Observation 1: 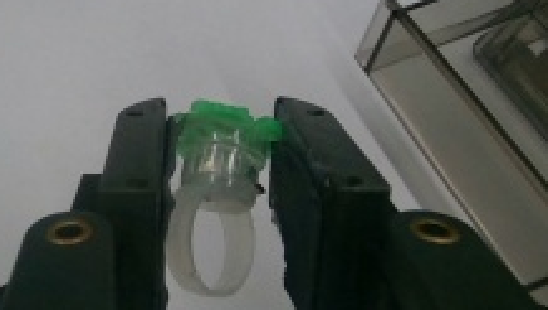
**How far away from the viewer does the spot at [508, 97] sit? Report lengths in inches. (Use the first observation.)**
Roughly 8.9 inches.

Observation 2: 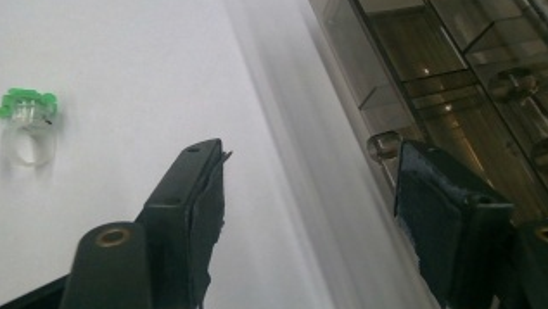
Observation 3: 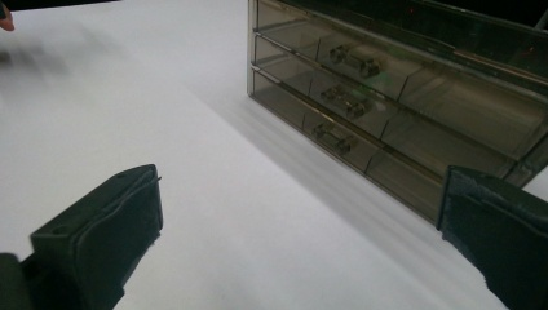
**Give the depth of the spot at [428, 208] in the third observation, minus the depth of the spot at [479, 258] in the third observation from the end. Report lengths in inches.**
5.0 inches.

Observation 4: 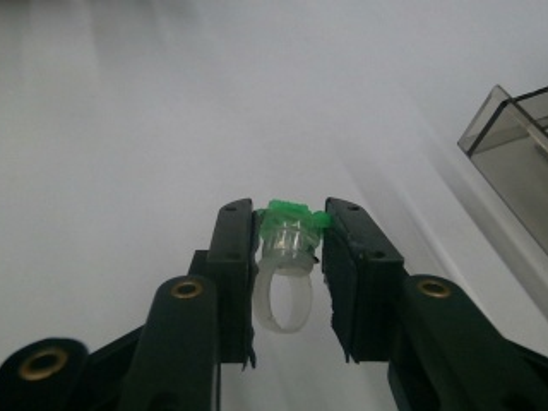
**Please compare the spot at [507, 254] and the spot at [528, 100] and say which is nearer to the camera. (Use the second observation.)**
The spot at [507, 254].

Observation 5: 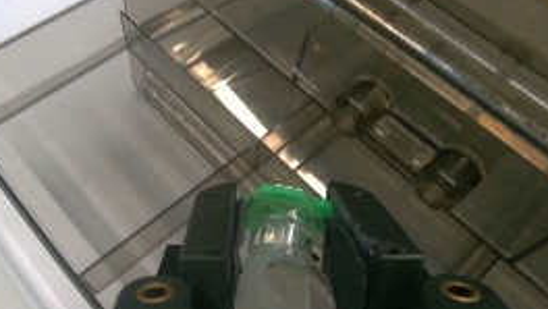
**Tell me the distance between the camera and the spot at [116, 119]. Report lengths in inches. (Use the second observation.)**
Roughly 7.2 inches.

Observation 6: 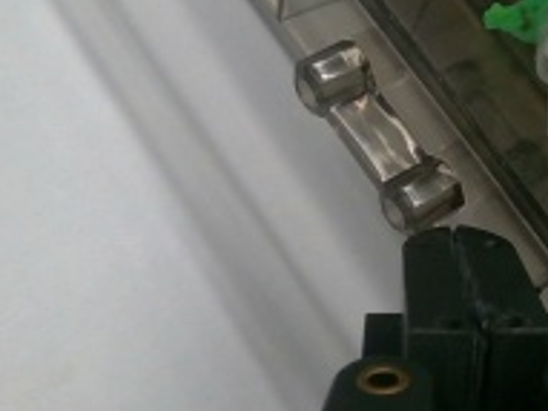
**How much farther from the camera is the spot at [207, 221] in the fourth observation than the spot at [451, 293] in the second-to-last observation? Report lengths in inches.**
3.6 inches.

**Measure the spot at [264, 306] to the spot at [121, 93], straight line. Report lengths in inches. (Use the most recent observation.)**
Roughly 2.5 inches.

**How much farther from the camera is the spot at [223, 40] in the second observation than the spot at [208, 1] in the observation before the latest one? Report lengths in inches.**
2.8 inches.

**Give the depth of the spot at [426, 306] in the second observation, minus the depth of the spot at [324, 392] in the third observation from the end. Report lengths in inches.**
1.7 inches.

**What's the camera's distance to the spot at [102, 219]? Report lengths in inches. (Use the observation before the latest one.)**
Roughly 6.8 inches.

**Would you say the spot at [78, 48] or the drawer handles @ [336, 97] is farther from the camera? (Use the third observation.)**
The spot at [78, 48].

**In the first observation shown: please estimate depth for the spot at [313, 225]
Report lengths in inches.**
Roughly 3.0 inches.

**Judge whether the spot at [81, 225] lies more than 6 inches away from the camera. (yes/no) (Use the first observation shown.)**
No.

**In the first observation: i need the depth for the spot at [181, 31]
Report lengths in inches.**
Roughly 8.2 inches.

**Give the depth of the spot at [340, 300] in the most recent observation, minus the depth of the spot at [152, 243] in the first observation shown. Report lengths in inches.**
2.9 inches.

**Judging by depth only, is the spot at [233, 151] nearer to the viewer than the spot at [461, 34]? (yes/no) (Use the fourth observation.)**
Yes.

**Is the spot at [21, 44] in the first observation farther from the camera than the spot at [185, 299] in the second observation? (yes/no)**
Yes.

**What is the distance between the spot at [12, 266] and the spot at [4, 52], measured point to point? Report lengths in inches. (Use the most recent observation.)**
Roughly 2.1 inches.

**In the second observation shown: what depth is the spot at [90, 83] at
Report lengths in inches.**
Roughly 7.4 inches.

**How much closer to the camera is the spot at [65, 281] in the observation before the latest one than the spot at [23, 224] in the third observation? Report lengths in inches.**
1.0 inches.

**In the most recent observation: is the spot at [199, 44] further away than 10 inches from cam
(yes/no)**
No.

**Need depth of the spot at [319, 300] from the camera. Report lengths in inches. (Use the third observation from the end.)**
Roughly 5.3 inches.

